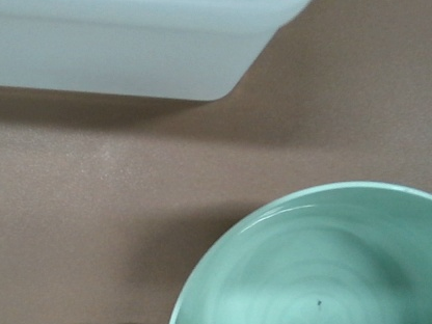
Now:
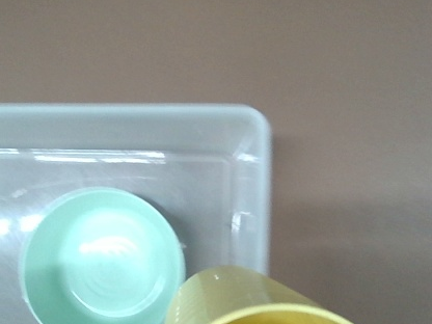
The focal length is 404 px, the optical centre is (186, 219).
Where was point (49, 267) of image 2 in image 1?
out of view
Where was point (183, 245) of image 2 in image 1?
out of view
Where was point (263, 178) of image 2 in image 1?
out of view
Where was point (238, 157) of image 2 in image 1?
out of view
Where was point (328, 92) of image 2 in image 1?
out of view
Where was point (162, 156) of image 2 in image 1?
out of view
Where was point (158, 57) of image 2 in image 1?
out of view
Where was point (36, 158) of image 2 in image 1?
out of view
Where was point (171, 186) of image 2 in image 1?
out of view
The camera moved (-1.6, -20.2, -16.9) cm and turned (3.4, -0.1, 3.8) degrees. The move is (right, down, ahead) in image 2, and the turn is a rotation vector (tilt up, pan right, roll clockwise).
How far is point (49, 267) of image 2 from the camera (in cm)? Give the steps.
Same point in image 1: out of view, so can't triangulate
Estimated depth ≈ 33.2 cm
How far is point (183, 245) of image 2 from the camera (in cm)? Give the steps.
Same point in image 1: out of view, so can't triangulate
Estimated depth ≈ 33.8 cm
